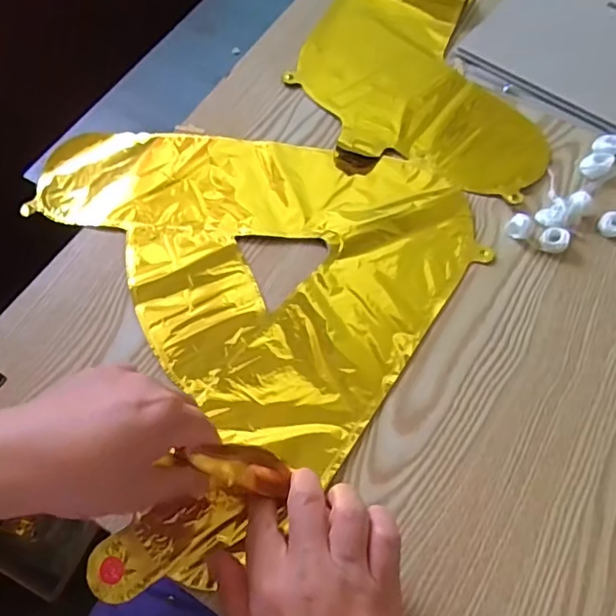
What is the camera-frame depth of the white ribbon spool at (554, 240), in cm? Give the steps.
Edge pixels: (537, 241), (570, 241)
Physical span across the line of sight: about 2.7 cm
Apparent span = 570 - 537 = 33 px
Focal length: about 540 px
Depth = focal length * physical span / apparent span = 540 * 2.7 / 33 = 44.2 cm
